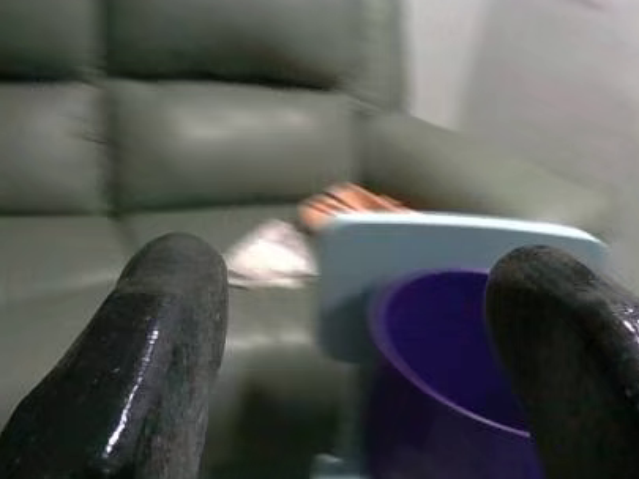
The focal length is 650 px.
Question: From this vantage point, how far off is point [527, 282], in millimetres?
Answer: 91

Question: Could you check which is nearer to the camera, point [210, 360] or point [269, 312]?
Answer: point [210, 360]

Question: Can you tell how far point [619, 323] is from the camera, in millimetres?
Answer: 72

